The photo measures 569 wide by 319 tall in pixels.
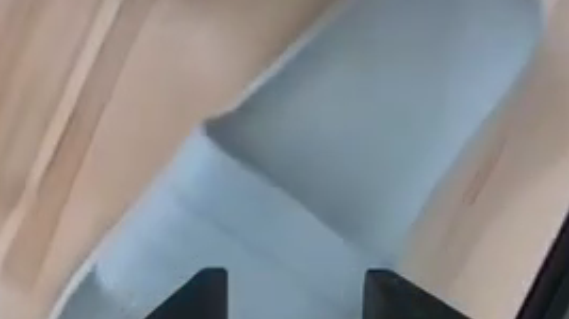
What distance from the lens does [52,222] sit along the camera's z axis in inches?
11.92

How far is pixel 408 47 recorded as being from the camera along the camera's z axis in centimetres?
32.9

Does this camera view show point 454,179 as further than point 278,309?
Yes

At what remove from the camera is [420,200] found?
34.8 cm

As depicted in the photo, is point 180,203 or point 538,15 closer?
point 180,203

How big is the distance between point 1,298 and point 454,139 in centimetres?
22.7

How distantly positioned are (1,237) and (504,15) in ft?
0.867

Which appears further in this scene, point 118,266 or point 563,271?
point 563,271

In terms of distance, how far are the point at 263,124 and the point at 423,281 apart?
0.440ft

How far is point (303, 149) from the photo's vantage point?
0.315m

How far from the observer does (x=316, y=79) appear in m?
0.311

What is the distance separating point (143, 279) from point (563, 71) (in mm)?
243

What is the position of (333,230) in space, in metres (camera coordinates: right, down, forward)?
(0.020, 0.030, 0.293)

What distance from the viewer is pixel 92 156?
304 mm

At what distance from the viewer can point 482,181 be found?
372 mm

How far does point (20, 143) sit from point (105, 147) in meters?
0.037

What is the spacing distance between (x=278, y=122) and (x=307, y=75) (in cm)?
2.5

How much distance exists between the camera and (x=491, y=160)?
37.1 centimetres

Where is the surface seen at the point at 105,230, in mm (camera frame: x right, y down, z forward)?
(-81, 32, 307)

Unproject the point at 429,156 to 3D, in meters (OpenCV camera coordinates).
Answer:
(0.070, -0.001, 0.342)

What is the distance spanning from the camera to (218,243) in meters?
0.279
